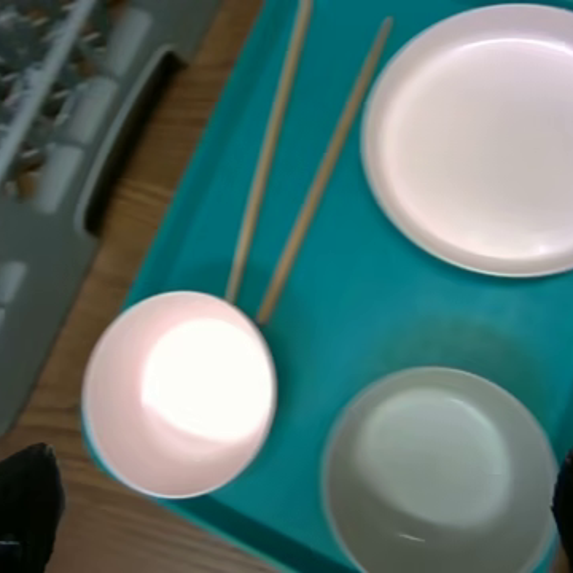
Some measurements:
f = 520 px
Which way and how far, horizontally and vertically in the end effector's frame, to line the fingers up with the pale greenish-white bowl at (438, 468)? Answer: Aligning the claw with the pale greenish-white bowl at (438, 468) in the gripper's frame takes 3.0 in right and 6.0 in down.
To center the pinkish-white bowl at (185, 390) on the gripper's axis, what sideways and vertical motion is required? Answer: Aligning the claw with the pinkish-white bowl at (185, 390) in the end effector's frame takes 3.1 in left and 5.1 in down.
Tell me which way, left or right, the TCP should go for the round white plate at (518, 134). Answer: Relative to the end effector, the round white plate falls on the right.
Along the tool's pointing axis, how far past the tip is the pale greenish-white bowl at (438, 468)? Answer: The remaining forward travel before the fingers are even with the pale greenish-white bowl at (438, 468) is 6.3 in.
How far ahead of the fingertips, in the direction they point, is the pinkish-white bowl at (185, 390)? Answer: Along the tool axis, the pinkish-white bowl at (185, 390) sits beyond the tool tip by 8.0 in.
